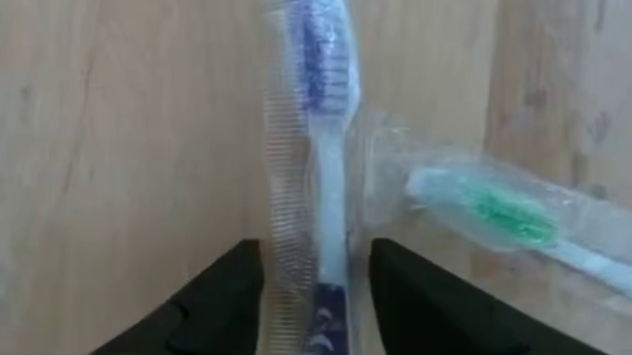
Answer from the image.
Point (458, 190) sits 10.1 centimeters from the camera.
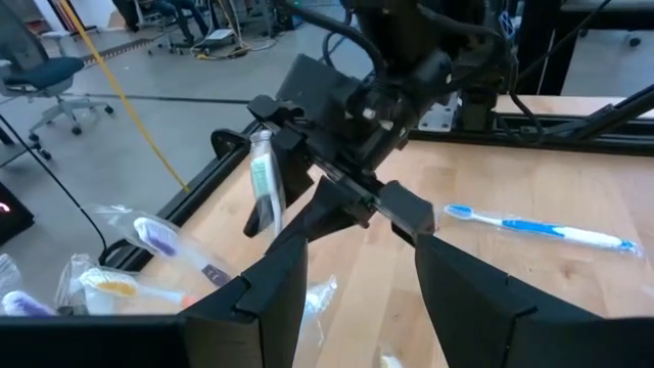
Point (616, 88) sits 226.5 centimeters from the camera.
